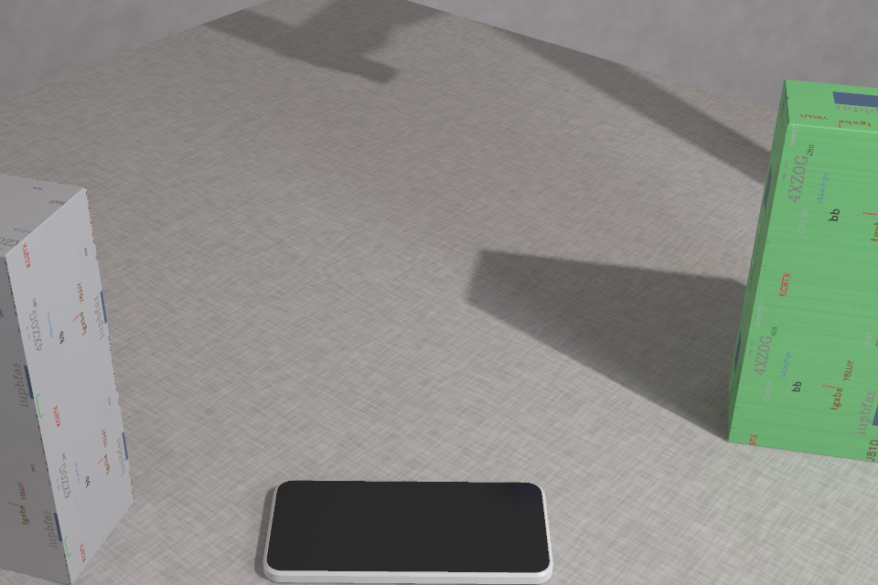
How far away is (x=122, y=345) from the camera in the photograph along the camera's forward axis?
825 millimetres

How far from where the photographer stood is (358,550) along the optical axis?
2.158 ft

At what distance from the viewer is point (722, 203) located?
1.009 metres

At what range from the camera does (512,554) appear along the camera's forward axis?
2.157ft

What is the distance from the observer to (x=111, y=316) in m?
0.854

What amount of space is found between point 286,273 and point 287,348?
95 mm

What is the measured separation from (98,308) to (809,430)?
1.363 ft

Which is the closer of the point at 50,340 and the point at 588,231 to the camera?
the point at 50,340

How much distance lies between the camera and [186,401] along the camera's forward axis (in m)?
0.776

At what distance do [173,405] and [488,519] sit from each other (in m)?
0.222

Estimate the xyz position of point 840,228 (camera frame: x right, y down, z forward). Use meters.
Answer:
(0.215, -0.035, 0.662)

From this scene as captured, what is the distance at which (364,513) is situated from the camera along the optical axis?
0.682 meters

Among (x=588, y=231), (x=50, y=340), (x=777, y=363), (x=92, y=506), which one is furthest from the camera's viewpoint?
(x=588, y=231)

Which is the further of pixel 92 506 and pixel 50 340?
pixel 92 506

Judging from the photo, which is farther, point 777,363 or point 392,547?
point 777,363

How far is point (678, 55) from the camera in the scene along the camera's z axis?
9.980ft

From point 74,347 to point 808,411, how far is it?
0.418 metres

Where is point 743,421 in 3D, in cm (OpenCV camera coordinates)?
(18.3, 7.8, 74.2)

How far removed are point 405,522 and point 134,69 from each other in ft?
2.312

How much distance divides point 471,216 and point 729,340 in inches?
9.48

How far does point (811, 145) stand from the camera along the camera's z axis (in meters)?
0.641

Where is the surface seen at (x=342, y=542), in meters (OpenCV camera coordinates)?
(-0.052, 0.134, 0.663)

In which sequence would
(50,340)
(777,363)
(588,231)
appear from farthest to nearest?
(588,231)
(777,363)
(50,340)
